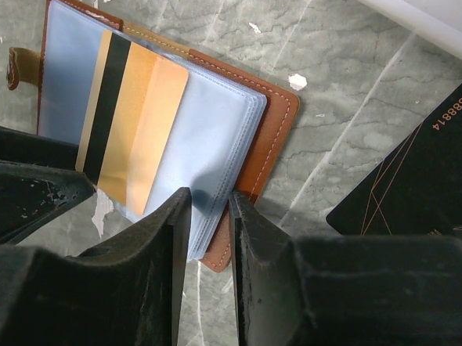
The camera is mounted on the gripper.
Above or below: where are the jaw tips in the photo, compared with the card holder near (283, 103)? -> Below.
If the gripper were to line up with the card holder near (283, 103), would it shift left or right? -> Right.
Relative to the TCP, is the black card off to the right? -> Yes.
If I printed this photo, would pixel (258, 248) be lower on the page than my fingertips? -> Yes.
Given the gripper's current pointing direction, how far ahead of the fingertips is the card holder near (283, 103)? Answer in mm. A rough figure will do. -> 20 mm.
